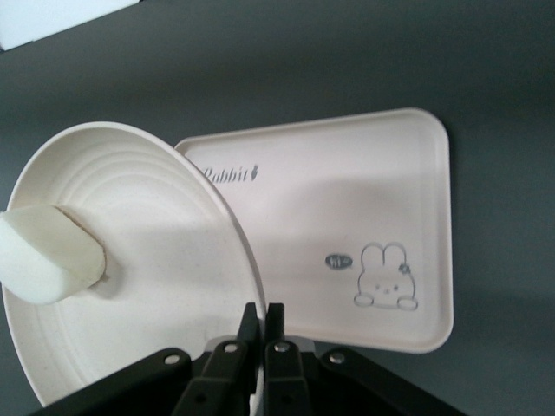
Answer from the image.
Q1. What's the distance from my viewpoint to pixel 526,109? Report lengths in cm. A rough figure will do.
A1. Close to 27 cm.

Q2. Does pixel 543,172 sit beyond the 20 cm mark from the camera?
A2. yes

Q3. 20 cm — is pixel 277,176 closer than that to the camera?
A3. no

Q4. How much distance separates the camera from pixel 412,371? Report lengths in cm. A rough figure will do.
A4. Pixel 412,371 sits about 32 cm away.

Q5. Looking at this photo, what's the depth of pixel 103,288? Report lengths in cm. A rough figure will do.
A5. About 21 cm.

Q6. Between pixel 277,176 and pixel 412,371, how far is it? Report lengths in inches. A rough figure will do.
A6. Roughly 9 in.

